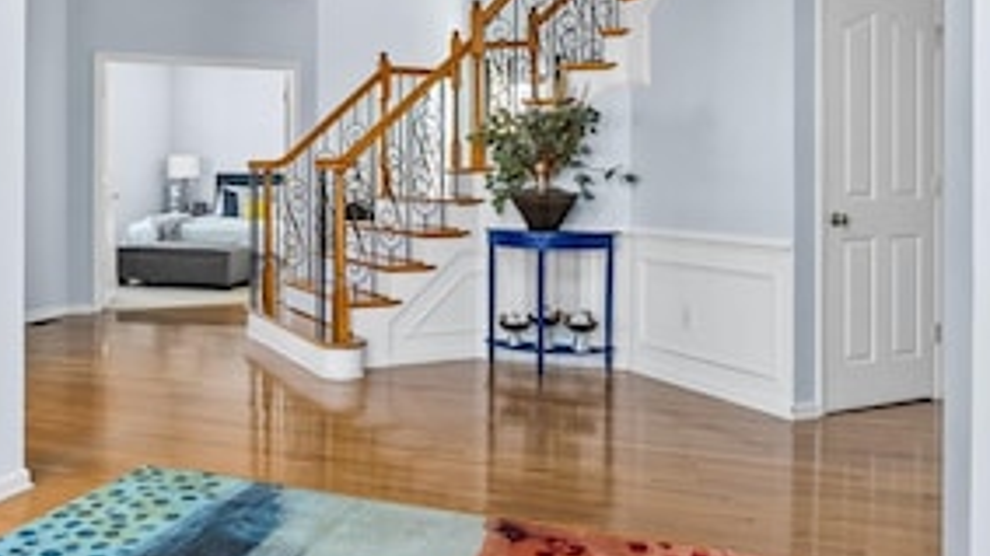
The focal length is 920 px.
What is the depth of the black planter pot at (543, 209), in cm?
512.5
